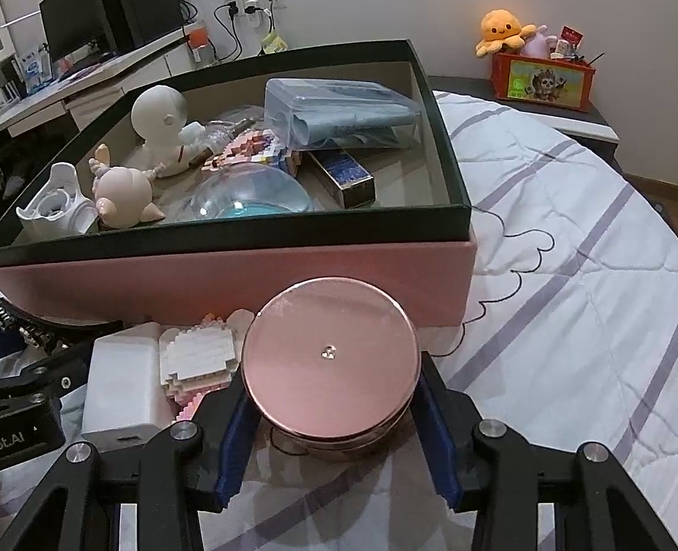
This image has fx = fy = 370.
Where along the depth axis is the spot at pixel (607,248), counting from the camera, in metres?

0.156 metres

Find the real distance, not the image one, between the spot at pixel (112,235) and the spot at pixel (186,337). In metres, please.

0.051 metres

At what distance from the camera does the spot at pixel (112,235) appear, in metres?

0.125 metres

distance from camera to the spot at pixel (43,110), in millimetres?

953 millimetres

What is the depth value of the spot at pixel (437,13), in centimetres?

99.2 centimetres

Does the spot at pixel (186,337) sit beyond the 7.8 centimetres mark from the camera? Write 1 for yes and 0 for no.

1

